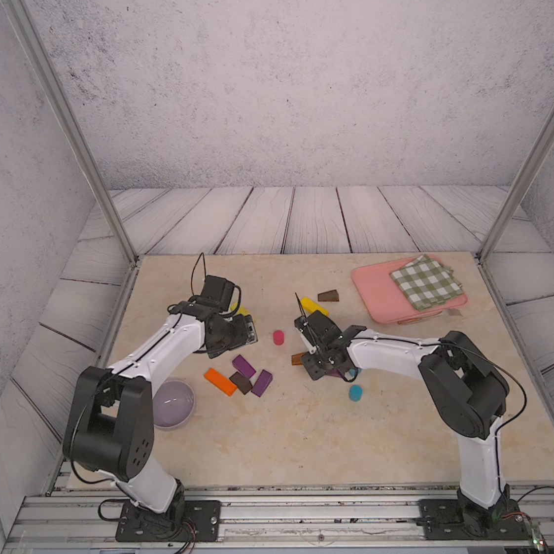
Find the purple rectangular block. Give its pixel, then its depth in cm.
(263, 381), 93.6 cm
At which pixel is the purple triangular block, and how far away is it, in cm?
(242, 365), 97.3 cm
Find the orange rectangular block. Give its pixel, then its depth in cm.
(212, 375), 96.0 cm
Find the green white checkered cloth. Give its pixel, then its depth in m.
(427, 283), 1.139 m
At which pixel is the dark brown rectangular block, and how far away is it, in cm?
(242, 384), 93.2 cm
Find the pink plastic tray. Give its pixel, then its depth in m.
(404, 291), 1.125 m
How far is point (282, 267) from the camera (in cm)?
122.5
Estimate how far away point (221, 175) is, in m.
1.06
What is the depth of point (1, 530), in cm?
71.8
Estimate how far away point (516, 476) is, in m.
0.81
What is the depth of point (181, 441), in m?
0.85
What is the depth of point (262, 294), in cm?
113.8
